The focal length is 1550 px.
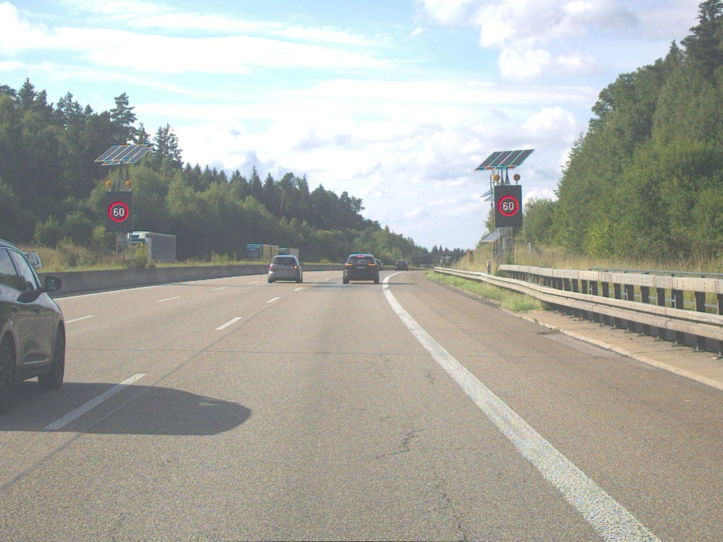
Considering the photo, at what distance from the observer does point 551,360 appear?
22757 mm

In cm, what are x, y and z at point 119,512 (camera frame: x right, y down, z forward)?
(-142, 141, 906)

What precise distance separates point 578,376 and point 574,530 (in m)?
11.2

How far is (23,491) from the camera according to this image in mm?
9874

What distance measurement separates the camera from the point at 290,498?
31.7ft

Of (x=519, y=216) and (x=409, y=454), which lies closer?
(x=409, y=454)

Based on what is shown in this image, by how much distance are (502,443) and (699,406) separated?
408 centimetres

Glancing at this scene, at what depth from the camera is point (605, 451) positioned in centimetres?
1215

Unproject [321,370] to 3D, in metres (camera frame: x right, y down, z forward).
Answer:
(-0.53, 1.29, 20.23)

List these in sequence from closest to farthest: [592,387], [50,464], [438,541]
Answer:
[438,541] < [50,464] < [592,387]

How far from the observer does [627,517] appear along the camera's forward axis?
30.1 feet

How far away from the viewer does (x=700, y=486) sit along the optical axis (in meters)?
10.5

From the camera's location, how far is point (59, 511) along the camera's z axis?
360 inches

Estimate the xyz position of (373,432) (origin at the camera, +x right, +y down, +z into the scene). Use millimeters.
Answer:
(104, 1385, 13338)

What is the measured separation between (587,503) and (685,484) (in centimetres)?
116

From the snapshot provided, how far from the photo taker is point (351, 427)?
13731 millimetres

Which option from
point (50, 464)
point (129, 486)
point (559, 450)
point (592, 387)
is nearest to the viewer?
point (129, 486)

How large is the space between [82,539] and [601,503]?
10.8 ft

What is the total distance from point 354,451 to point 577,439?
2096mm

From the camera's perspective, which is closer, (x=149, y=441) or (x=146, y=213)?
(x=149, y=441)

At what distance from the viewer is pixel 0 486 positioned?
10.0 metres

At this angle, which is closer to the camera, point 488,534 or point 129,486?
point 488,534

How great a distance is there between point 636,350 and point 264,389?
8090 millimetres
